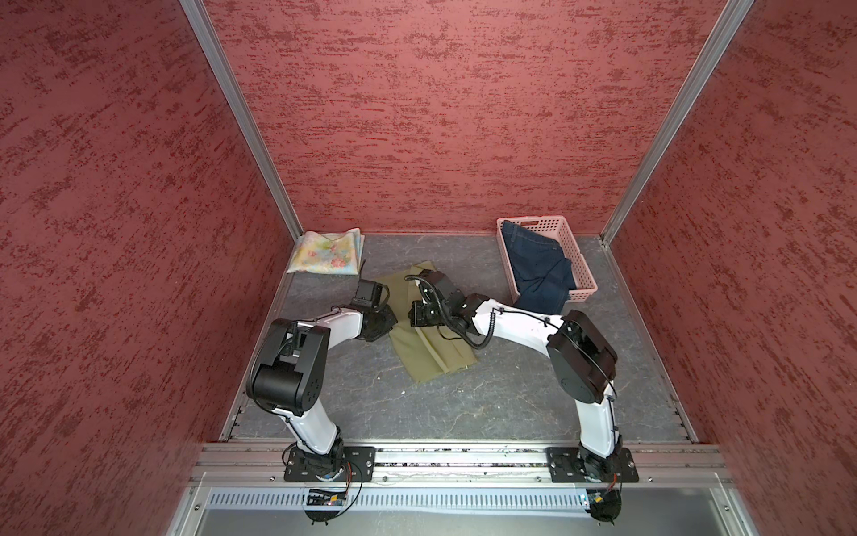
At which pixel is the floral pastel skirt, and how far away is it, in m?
(332, 252), 1.147 m
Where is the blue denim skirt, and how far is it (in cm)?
(526, 244), 117.4 cm
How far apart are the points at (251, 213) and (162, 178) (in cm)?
31.3
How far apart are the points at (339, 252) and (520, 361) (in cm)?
70.3
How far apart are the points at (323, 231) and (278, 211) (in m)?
0.182
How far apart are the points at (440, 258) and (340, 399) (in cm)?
56.3
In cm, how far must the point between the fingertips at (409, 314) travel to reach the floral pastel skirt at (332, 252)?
42.5
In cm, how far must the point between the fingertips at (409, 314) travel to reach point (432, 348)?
11.6
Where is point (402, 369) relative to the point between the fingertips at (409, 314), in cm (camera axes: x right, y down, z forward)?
-1.8, 15.3, -0.3
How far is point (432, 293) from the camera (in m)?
0.702
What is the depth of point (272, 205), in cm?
109.9
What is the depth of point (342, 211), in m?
1.204
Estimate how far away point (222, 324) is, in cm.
83.5
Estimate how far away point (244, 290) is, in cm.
93.4
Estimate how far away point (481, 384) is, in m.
0.881
